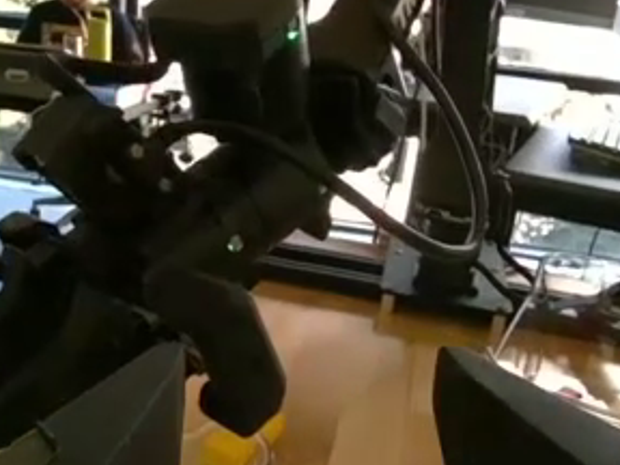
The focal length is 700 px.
Along the camera's viewing axis, the spot at (478,423) is 0.3 feet out.
From where the picture was taken, the spot at (16,74) is about 6.6 feet away.
The camera is separated from the spot at (543,347) by 2.2 feet.
Depth-wise, of the spot at (11,3) and the spot at (582,22), the nearer is the spot at (582,22).
Of the spot at (268,235) and the spot at (20,89), the one farther from the camera is the spot at (20,89).
The straight-line distance between the spot at (11,3) and the spot at (543,347) is 11.0 feet.
In the real scene, the spot at (20,89) and the spot at (478,423) are separated by 7.2 feet, point to point.
